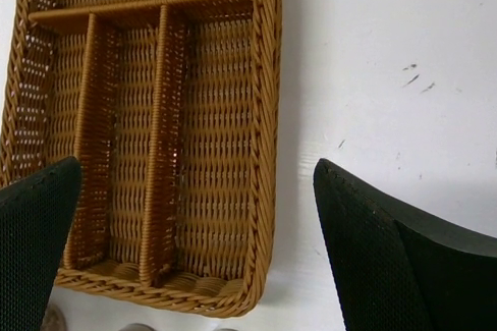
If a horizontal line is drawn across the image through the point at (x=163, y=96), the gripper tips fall below it.
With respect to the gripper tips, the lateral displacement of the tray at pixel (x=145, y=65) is 0.068 m left.
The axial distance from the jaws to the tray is 0.237 m.
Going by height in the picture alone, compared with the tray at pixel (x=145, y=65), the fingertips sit lower.
